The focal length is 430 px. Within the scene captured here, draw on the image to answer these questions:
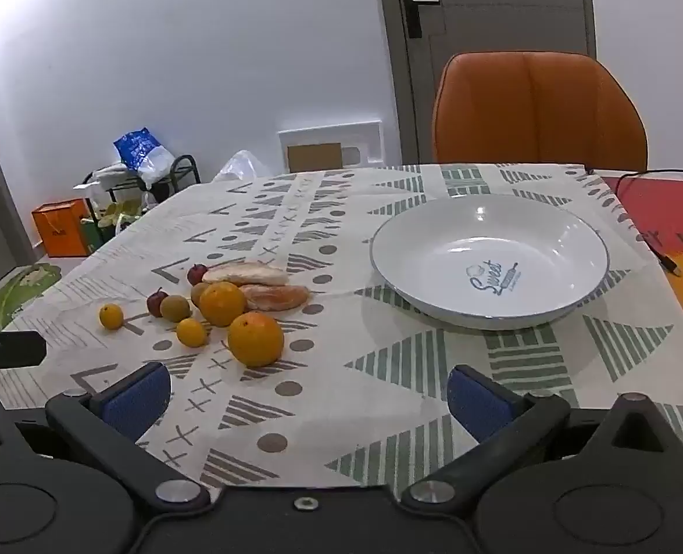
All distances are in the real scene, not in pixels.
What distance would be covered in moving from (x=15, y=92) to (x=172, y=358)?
2.708m

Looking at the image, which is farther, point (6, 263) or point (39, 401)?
point (6, 263)

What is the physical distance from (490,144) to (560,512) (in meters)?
0.839

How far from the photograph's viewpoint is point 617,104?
0.706 meters

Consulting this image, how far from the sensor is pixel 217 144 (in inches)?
76.47

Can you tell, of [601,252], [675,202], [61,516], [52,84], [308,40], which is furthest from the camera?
[52,84]

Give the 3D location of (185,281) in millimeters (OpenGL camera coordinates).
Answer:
(-163, -6, -436)

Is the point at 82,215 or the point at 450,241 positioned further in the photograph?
the point at 82,215

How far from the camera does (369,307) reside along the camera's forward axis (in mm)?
356

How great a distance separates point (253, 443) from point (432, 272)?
215 millimetres

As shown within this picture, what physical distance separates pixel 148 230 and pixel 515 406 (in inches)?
23.03

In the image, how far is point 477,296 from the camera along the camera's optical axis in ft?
1.130

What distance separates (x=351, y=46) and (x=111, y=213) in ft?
4.891

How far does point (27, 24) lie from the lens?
1.665 meters

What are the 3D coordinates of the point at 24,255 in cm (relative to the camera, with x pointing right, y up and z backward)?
(-209.1, 13.0, -231.9)

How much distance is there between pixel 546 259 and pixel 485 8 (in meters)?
1.528

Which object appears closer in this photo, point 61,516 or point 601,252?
point 61,516

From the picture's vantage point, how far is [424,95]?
1.663m

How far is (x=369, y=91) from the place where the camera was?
66.82 inches

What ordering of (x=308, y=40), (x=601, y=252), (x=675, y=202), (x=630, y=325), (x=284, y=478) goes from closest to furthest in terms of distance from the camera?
(x=284, y=478), (x=630, y=325), (x=601, y=252), (x=675, y=202), (x=308, y=40)

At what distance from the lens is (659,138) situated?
1.056 meters

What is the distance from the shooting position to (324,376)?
0.297 metres

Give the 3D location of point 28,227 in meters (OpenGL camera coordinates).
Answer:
(-2.081, 0.320, -2.334)
